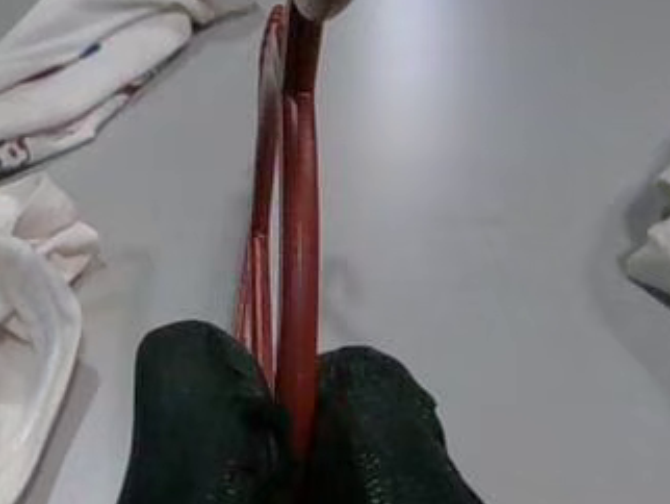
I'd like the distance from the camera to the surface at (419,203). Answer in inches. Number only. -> 12.6
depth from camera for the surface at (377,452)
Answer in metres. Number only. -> 0.072
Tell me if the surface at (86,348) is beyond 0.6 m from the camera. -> no
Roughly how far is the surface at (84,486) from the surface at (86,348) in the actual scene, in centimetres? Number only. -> 5.5
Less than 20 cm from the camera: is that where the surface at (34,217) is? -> no
